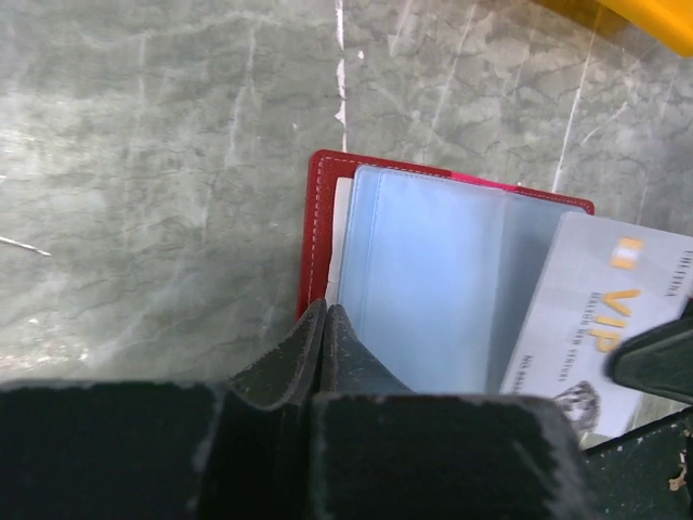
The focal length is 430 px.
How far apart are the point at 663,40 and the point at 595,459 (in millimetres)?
222

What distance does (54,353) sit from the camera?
121mm

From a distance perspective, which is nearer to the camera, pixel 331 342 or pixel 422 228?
pixel 331 342

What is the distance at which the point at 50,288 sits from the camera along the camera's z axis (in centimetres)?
11.9

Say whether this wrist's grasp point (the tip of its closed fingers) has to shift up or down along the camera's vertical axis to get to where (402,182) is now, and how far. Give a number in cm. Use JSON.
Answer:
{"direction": "up", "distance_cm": 4.8}

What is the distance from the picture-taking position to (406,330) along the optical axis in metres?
0.166

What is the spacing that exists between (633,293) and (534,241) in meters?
0.047

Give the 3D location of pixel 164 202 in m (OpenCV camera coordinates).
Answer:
(-0.056, -0.019, 0.131)

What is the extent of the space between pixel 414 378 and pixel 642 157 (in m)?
0.194

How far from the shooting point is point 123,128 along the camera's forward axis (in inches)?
4.90

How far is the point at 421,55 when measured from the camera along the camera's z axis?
170 millimetres

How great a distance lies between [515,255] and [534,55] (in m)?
0.096

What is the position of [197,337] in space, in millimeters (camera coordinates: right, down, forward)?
(-48, 24, 138)

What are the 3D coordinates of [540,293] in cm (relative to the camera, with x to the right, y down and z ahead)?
(7.3, 1.1, 15.7)

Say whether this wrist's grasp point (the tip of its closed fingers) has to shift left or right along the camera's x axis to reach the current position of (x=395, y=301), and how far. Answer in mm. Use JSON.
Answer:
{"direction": "right", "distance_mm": 25}

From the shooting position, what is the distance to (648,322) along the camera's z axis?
159 mm

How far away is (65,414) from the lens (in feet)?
0.107

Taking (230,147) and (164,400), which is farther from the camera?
(230,147)

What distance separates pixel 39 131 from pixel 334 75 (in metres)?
0.094

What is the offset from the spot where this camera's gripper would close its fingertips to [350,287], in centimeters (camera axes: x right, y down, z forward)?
(0.8, -0.9, 0.7)

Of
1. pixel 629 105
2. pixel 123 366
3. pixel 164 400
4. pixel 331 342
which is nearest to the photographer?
pixel 164 400

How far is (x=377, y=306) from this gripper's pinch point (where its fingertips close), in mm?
21

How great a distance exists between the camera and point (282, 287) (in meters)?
0.150

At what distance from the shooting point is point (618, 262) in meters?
0.153

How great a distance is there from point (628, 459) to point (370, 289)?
0.715 ft

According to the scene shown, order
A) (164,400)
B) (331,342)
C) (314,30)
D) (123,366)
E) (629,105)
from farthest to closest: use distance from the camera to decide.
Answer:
(629,105)
(314,30)
(123,366)
(331,342)
(164,400)

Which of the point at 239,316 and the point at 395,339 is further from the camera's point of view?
the point at 395,339
